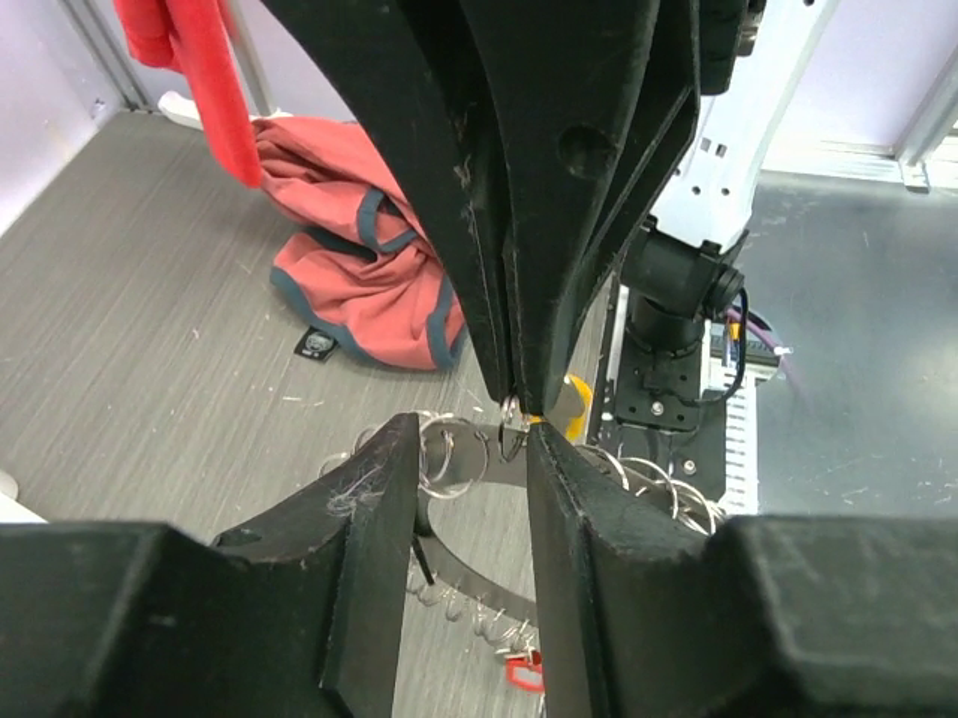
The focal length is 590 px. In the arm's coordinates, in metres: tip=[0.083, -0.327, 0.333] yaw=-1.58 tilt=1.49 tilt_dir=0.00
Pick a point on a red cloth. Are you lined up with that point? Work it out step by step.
Red cloth: at (177, 36)
Where the gripper would land, going straight down: (470, 428)
Error right in the picture ~ -0.232 m
Error up in the picture ~ 0.377 m
Picture right, in the arm's axes = (cos(yaw), sin(yaw)) = (cos(-1.58), sin(-1.58)) = (-0.009, -1.000)
Picture up, in the arm's axes = (-sin(yaw), cos(yaw)) = (1.000, -0.009)
Move = error right * picture right + error up * picture up = -0.232 * (-0.009, -1.000) + 0.377 * (1.000, -0.009) = (0.379, 0.229) m
Target = tip + move = (0.083, -0.327) + (0.379, 0.229) = (0.462, -0.098) m
Length of the move = sqrt(0.379**2 + 0.229**2) = 0.443 m
Lined up (within 0.02 m)? 0.443 >= 0.02, so no
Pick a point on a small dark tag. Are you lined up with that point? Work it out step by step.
Small dark tag: at (318, 344)
Where the gripper would land, going straight down: (470, 428)
Error right in the picture ~ -0.175 m
Error up in the picture ~ 0.261 m
Picture right, in the arm's axes = (cos(yaw), sin(yaw)) = (cos(-1.58), sin(-1.58)) = (-0.009, -1.000)
Picture up, in the arm's axes = (-sin(yaw), cos(yaw)) = (1.000, -0.009)
Move = error right * picture right + error up * picture up = -0.175 * (-0.009, -1.000) + 0.261 * (1.000, -0.009) = (0.263, 0.173) m
Target = tip + move = (0.083, -0.327) + (0.263, 0.173) = (0.346, -0.154) m
Length of the move = sqrt(0.263**2 + 0.173**2) = 0.315 m
Lined up (within 0.02 m)? 0.315 >= 0.02, so no
